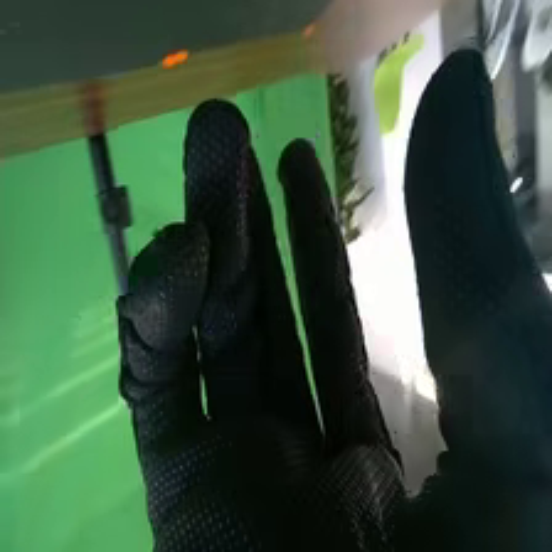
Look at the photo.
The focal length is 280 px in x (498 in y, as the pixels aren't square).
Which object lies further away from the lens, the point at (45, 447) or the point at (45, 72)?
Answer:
the point at (45, 447)
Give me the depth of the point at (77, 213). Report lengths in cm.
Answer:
102.6 cm
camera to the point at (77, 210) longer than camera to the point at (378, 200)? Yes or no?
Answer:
no
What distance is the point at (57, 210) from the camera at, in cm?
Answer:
100.4 cm
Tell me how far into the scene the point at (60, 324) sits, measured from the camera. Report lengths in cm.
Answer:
102.6 cm
